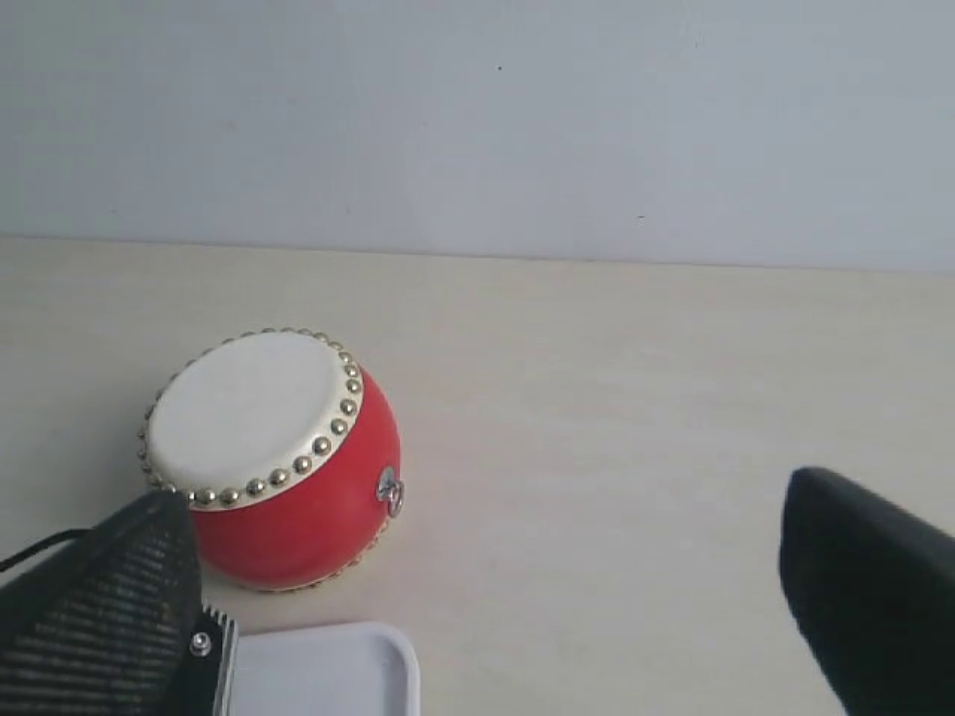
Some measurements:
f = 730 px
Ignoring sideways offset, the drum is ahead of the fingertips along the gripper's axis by 0.238 m.
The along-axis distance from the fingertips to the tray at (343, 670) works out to 0.204 m.
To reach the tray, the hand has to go left.
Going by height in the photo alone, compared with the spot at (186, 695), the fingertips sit higher.
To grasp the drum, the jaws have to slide left.
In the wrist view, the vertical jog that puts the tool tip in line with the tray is 0.233 m down.
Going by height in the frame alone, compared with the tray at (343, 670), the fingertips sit higher.
